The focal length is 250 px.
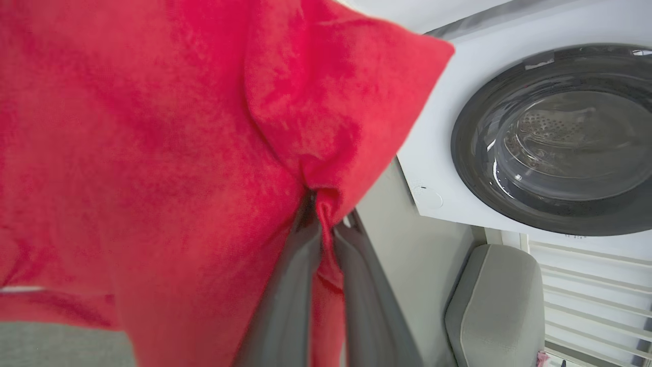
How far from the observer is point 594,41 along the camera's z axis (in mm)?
326
